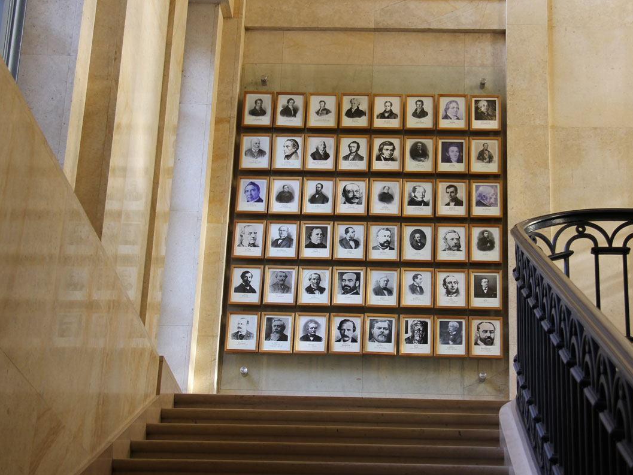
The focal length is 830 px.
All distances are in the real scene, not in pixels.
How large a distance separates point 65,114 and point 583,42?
21.4 ft

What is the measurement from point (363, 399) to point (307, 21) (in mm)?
5433

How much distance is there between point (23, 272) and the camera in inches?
158

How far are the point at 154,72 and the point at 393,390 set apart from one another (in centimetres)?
423

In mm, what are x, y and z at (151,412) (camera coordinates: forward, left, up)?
(6048, 1194, -1267)

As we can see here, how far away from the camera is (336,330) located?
920 cm

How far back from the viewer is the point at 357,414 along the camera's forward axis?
19.1 ft

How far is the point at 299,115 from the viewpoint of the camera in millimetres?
9780

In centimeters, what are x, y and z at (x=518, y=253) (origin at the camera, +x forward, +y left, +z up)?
(484, -120, -9)

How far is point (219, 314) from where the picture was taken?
9.29m

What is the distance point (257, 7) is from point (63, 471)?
23.2ft

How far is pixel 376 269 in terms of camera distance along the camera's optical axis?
9363mm

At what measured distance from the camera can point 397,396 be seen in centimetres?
901

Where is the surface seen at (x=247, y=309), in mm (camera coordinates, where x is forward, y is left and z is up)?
(9361, 780, -810)

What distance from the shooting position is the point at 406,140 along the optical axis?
968 centimetres

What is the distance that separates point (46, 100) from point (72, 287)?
1.68 metres

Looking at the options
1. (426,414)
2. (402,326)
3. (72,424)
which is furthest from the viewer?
(402,326)

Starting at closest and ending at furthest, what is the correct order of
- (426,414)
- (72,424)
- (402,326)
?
1. (72,424)
2. (426,414)
3. (402,326)

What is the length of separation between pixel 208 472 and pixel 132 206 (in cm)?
246

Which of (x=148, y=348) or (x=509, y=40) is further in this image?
(x=509, y=40)

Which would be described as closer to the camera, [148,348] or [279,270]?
[148,348]

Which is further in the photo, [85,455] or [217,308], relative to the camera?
[217,308]

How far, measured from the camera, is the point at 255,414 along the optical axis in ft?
19.7
